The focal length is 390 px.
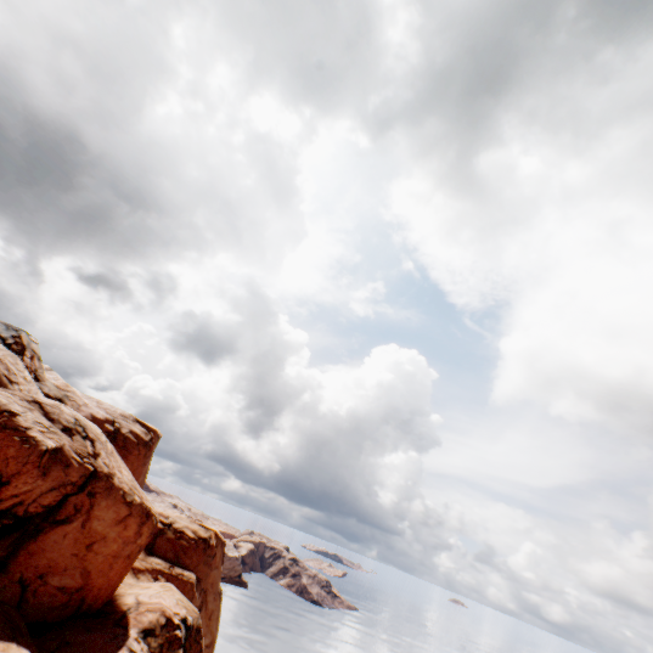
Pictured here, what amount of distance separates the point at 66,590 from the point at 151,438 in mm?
15918

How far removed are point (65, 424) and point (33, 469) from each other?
196 inches

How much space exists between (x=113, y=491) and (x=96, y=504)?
1.43 m

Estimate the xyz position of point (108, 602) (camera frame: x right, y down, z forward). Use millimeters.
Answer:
(-16867, 21534, 29190)

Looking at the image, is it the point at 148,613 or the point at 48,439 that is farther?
the point at 148,613

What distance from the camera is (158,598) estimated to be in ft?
99.0

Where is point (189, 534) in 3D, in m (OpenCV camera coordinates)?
(-17.32, 26.46, 47.84)

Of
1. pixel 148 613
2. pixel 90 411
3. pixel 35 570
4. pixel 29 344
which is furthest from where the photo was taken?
pixel 90 411

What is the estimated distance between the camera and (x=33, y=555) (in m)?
24.6

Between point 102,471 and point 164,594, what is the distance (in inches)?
485

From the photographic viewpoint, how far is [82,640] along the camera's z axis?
24.3m

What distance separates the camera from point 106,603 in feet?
95.1

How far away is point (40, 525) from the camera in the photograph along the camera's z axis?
25124 mm

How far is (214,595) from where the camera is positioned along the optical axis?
1952 inches

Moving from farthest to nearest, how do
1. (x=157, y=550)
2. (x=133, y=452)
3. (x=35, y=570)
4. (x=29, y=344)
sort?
(x=157, y=550), (x=133, y=452), (x=29, y=344), (x=35, y=570)

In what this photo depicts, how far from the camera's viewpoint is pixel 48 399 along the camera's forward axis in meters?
29.7

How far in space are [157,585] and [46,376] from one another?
2084 centimetres

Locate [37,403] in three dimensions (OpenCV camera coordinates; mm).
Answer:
(-20651, 5633, 27780)

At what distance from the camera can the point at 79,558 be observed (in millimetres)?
26550

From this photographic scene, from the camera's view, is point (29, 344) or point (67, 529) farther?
point (29, 344)

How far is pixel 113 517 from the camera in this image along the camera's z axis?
2874 cm

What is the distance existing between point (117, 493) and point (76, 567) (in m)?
5.13

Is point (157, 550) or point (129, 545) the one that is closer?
point (129, 545)
